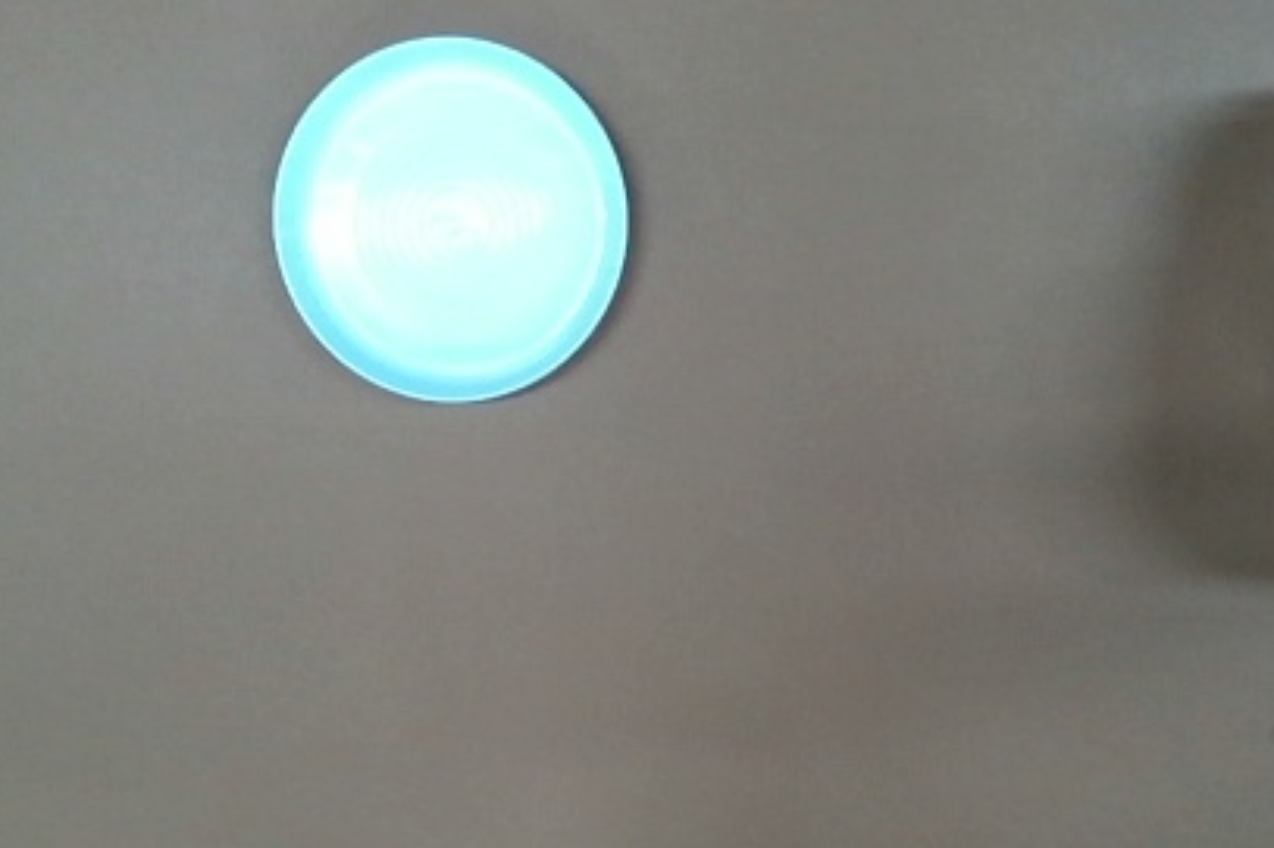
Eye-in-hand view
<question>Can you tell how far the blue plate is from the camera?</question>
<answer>636 mm</answer>
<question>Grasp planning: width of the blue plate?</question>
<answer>184 mm</answer>
